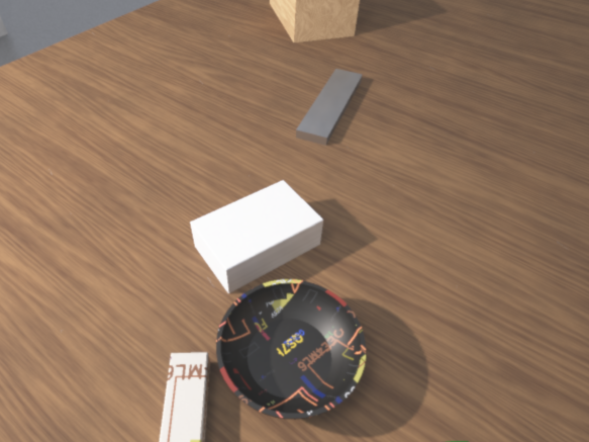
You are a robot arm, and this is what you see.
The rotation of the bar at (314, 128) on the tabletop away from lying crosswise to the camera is 69°.
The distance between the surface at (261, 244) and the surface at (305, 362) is 7.7 centimetres.
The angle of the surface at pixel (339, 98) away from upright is 90°.
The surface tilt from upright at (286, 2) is 0°.
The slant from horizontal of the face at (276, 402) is 41°.
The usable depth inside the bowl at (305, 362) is 1.8 centimetres.
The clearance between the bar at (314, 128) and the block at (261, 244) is 8.5 centimetres.
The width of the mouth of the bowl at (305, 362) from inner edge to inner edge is 7.6 centimetres.
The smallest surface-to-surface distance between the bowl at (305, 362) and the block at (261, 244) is 1.9 centimetres.
